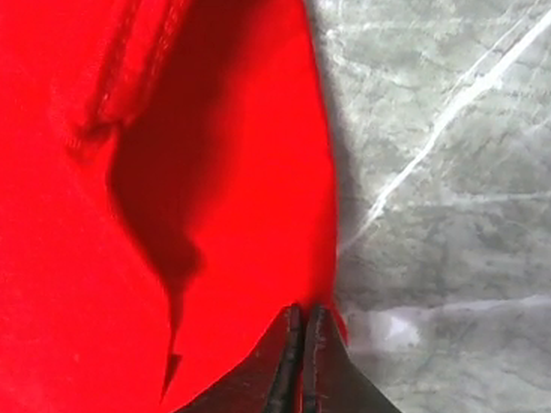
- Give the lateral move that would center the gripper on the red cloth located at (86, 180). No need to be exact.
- 0.06 metres left
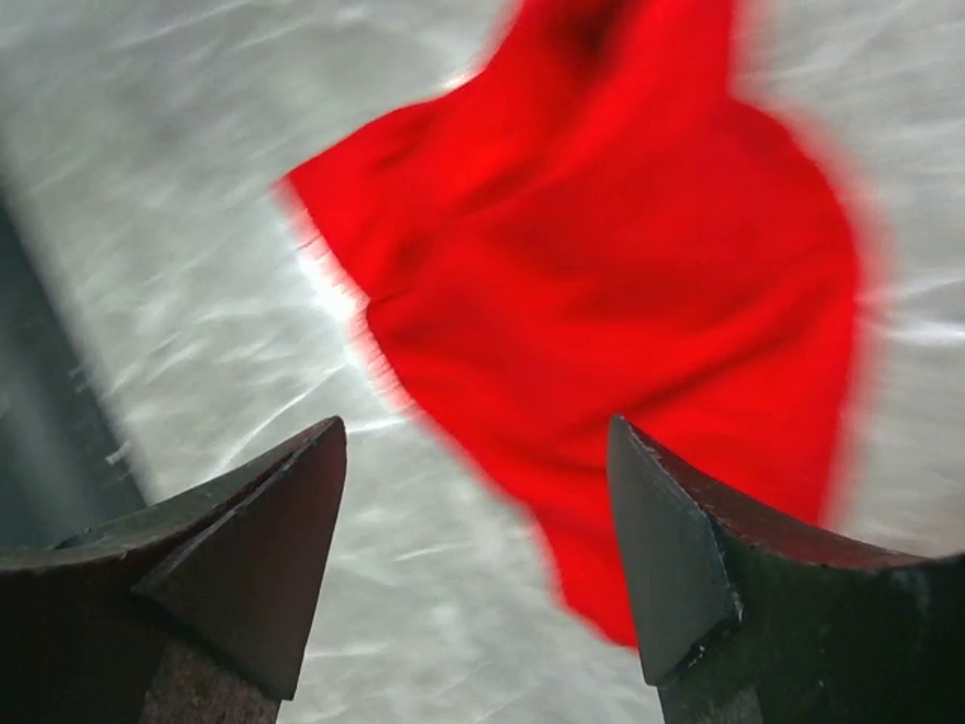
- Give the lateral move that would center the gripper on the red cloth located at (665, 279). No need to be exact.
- 0.09 metres right
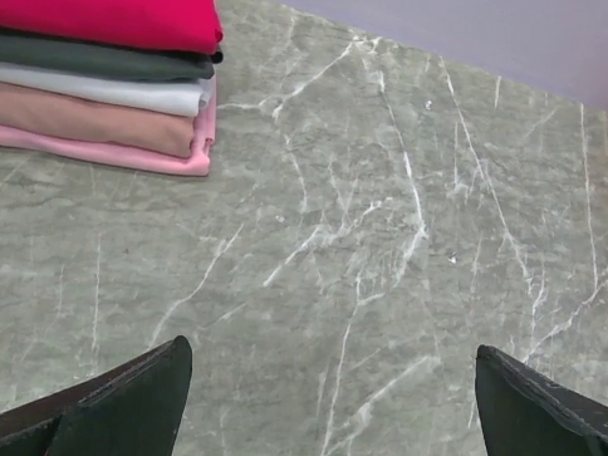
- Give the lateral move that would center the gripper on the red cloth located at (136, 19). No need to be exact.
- 0.13 metres left
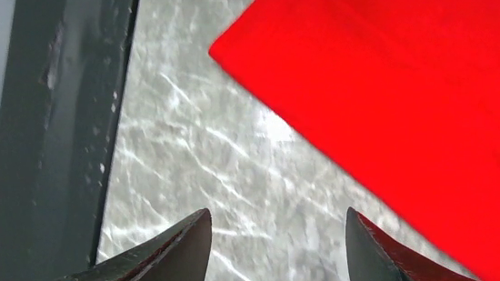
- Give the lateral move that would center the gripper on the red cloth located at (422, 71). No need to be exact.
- 0.10 metres right
